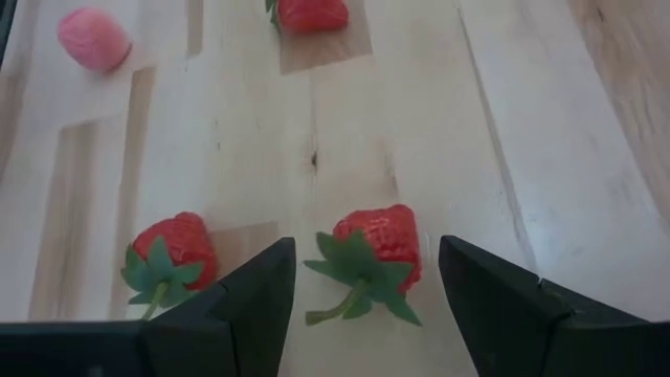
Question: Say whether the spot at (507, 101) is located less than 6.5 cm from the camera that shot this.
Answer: No

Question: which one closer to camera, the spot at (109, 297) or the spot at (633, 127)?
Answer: I'd say the spot at (633, 127).

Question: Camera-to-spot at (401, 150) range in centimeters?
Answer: The depth is 14.4 cm.

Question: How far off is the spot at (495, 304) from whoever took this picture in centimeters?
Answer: Close to 7.4 cm.

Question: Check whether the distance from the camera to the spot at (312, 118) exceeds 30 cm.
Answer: No

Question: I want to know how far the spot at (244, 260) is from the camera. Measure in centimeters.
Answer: The camera is 14.4 cm from the spot at (244, 260).

